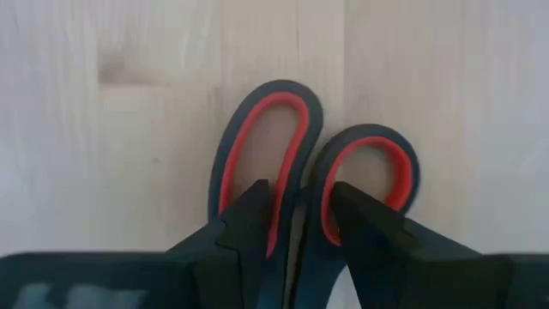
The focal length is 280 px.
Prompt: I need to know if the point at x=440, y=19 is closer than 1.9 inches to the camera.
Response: nope

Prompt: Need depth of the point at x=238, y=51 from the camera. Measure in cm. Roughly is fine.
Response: I'd estimate 10 centimetres.

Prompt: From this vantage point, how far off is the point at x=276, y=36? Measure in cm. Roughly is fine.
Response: It's about 10 centimetres away.

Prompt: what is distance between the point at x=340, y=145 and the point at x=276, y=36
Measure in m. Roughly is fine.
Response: Close to 0.04 metres.

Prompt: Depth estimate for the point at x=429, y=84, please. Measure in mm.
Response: I'd say 100 millimetres.

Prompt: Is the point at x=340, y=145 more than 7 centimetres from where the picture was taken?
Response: yep

